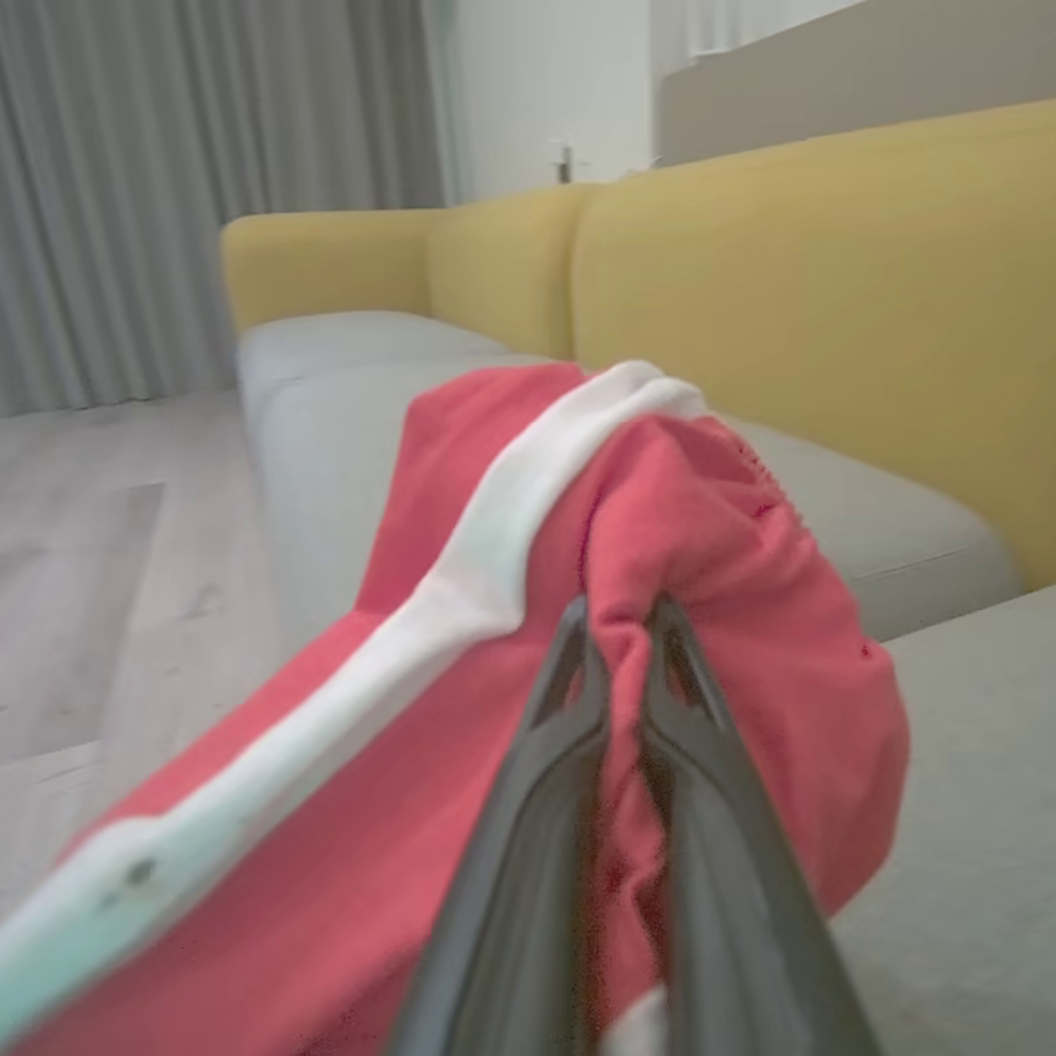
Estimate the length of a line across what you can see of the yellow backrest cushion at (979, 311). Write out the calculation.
Physical size ≈ 41.9 cm
Endpoints: (949, 118), (1017, 556)
Size in pixels = √((1017 - 949)² + (556 - 118)²) = 443 px
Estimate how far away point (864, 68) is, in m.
1.022
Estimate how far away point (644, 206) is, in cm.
114.1
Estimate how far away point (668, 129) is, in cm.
152.5
